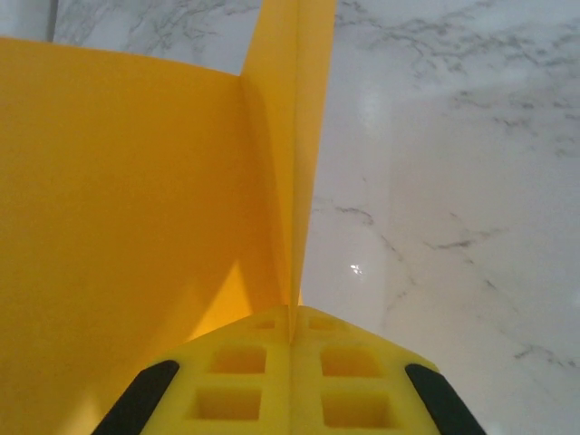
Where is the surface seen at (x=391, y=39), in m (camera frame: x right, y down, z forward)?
(0.044, -0.076, 0.152)

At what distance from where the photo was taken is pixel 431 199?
0.14m

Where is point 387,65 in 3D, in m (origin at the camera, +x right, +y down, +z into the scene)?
(0.042, -0.065, 0.152)

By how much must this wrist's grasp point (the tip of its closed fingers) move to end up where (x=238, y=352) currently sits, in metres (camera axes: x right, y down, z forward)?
(-0.011, -0.002, -0.025)

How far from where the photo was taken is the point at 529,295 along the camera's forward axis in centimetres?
11.3

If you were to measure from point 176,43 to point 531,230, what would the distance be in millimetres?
248

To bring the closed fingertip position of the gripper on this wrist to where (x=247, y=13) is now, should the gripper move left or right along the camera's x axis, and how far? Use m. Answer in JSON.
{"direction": "left", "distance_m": 0.025}

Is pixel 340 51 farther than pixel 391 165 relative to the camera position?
Yes

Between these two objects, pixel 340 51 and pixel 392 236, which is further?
pixel 340 51

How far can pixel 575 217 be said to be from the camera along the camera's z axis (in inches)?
4.25

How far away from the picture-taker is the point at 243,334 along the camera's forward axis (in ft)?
0.24

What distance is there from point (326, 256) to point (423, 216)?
0.151 ft

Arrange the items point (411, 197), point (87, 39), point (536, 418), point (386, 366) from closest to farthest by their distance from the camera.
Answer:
point (386, 366) < point (536, 418) < point (411, 197) < point (87, 39)

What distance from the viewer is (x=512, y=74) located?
0.12m

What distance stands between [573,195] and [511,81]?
0.145ft

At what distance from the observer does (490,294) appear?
12.0 centimetres

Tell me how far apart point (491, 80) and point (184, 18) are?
0.21 m

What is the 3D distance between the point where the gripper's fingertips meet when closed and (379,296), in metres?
0.06

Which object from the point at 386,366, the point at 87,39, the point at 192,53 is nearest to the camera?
the point at 386,366

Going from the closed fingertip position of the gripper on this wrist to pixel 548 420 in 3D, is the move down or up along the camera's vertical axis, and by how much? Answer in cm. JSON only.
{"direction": "down", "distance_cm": 3.2}

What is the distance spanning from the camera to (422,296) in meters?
0.13

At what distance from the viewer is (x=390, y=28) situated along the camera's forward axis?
153 millimetres

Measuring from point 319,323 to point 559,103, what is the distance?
10.6cm

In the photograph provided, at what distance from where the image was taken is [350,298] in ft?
0.49

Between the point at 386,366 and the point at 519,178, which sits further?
the point at 519,178

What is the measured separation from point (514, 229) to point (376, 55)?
92mm

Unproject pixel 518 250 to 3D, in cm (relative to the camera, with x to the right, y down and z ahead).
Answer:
(7.6, 1.1, 11.6)
